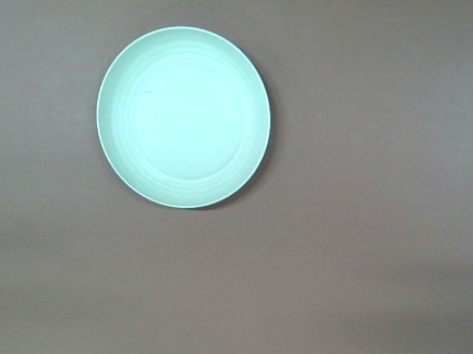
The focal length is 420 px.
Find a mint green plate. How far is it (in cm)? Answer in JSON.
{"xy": [184, 110], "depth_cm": 56.1}
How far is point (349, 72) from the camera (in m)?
0.54
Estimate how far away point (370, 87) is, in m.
0.55
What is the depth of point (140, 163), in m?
0.57
